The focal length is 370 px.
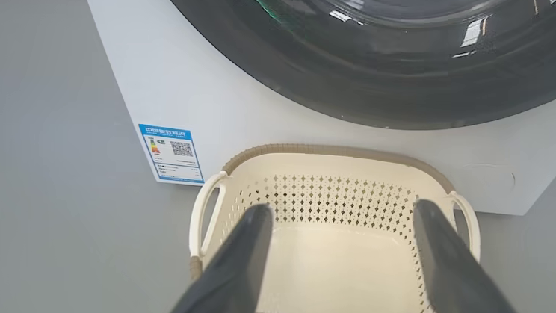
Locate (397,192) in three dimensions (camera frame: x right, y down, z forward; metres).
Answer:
(0.163, 0.051, 0.483)

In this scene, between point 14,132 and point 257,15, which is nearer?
point 257,15

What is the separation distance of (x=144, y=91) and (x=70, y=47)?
0.480 metres

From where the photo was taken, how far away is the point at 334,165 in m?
0.476

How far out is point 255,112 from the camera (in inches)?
17.76

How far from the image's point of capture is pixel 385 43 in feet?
1.090

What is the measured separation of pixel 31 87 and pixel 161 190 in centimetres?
36.1

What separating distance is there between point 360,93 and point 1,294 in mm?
484

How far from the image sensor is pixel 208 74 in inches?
16.60

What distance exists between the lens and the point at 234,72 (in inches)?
16.26

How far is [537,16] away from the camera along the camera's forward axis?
0.277 meters

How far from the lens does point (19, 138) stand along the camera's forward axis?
26.62 inches

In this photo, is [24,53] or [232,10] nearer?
[232,10]

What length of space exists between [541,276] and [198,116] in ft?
1.707

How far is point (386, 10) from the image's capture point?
344 millimetres

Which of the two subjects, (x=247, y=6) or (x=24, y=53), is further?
(x=24, y=53)

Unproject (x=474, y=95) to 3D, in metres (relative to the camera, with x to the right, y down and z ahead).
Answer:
(0.194, -0.060, 0.330)

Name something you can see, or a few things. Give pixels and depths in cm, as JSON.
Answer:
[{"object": "washing machine door", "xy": [397, 88], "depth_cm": 34.8}, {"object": "blue label", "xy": [172, 152], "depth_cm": 53.2}]
